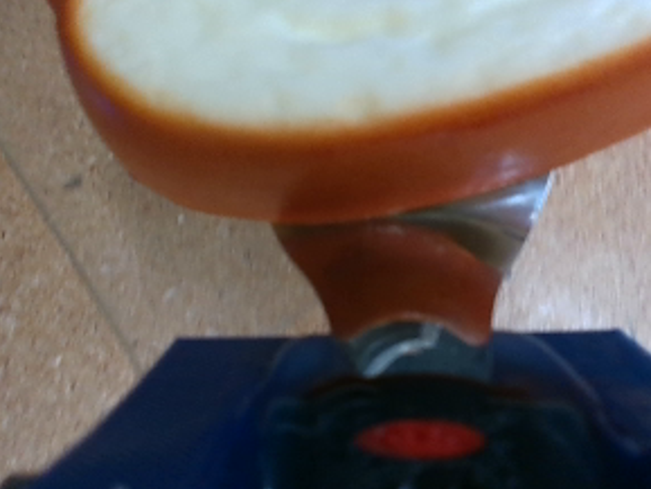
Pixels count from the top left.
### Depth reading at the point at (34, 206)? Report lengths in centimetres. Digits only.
24.3

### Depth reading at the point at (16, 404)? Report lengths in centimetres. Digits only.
23.1

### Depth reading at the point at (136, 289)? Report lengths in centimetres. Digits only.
23.4

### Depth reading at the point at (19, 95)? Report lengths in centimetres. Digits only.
25.0

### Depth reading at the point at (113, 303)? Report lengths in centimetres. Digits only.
23.4

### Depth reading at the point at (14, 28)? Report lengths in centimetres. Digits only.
25.4

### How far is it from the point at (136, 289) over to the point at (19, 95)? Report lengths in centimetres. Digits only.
8.3

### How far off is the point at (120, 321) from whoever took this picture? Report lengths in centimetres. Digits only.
23.3

